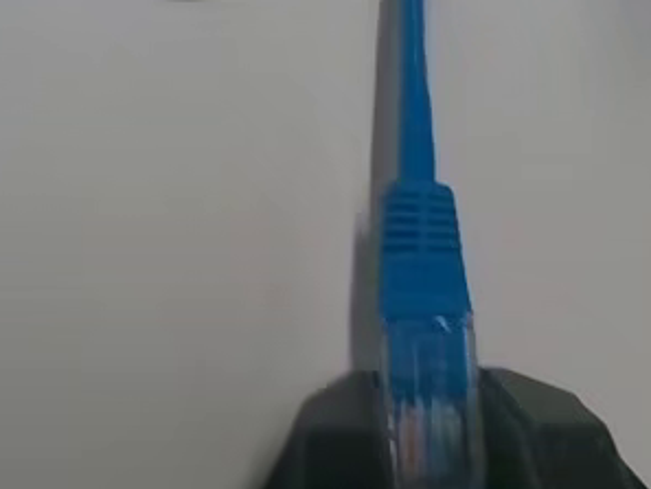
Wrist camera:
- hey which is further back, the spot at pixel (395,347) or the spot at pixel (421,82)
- The spot at pixel (421,82)
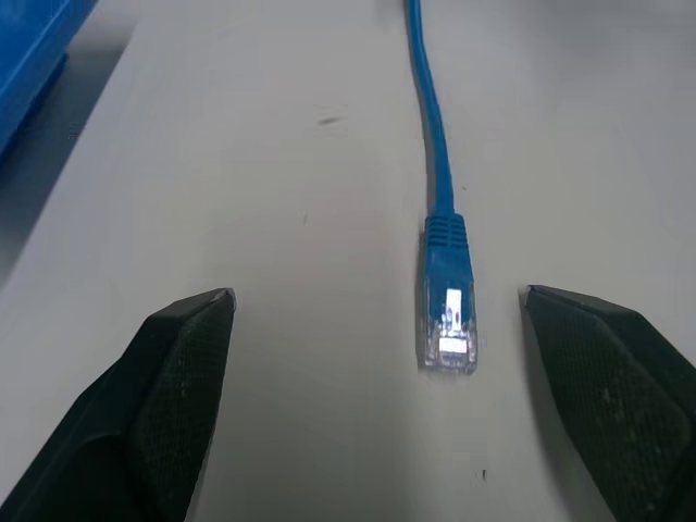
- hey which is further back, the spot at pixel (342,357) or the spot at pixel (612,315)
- The spot at pixel (342,357)
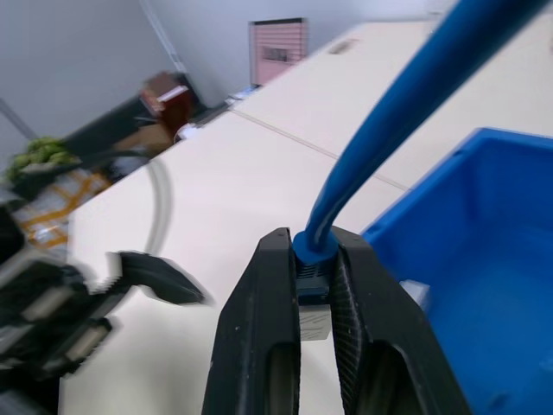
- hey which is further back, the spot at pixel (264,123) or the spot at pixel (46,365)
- The spot at pixel (264,123)
